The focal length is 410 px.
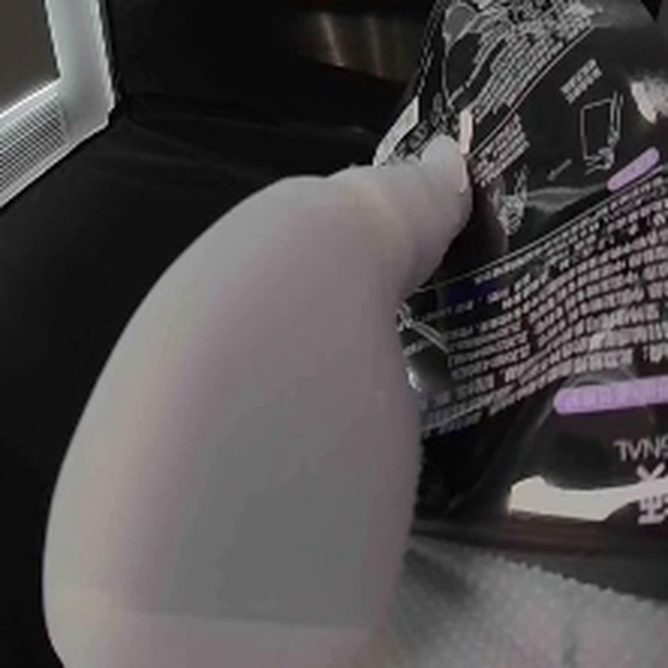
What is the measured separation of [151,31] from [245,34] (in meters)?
0.389

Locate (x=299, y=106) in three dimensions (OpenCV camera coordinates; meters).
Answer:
(-0.117, -0.595, 1.248)

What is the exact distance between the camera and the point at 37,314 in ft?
2.735

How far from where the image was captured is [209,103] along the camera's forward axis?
1328 mm

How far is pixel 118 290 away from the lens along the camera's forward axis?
2.926 ft

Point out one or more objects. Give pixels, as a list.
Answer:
- packet [591,260]

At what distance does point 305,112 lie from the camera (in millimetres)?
1255

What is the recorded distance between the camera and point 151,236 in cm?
101.3

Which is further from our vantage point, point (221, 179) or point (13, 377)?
point (221, 179)

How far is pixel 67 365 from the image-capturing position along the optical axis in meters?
0.756

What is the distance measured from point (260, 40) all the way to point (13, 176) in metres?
0.924

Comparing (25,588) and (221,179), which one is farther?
(221,179)

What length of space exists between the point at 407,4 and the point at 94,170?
1108 millimetres

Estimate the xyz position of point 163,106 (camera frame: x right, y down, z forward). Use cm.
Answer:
(-66.2, -68.1, 138.6)

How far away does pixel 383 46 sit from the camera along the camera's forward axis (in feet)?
3.426

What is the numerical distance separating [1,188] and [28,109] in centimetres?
23.1

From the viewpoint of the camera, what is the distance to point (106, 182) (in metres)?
1.176

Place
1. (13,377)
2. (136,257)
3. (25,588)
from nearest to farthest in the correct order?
(25,588) < (13,377) < (136,257)
